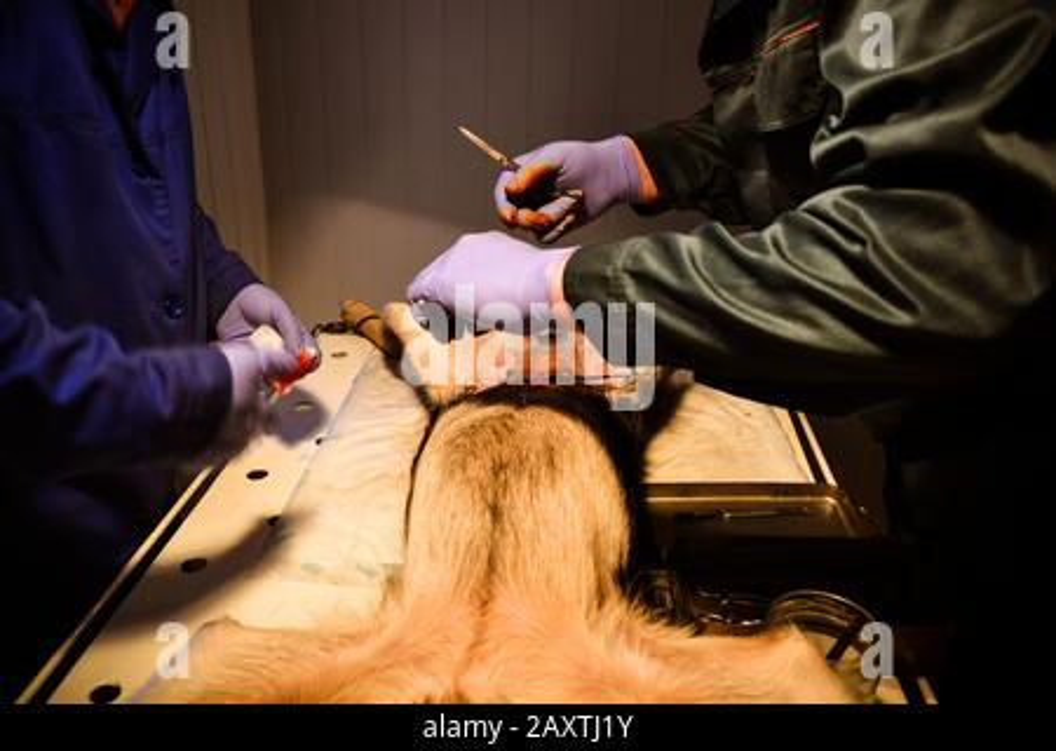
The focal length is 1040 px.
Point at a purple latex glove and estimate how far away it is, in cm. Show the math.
Location: (491, 273)
Edges: (411, 282), (562, 268)
Span in the image = sqrt((562 - 411)**2 + (282 - 268)**2) = 152 px
True span ~ 12.0 cm
Depth = focal length * true span / span in the image = 1040 * 12.0 / 152 = 82.1 cm
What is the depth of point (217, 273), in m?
0.99
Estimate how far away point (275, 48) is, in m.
1.22
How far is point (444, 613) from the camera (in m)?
0.69
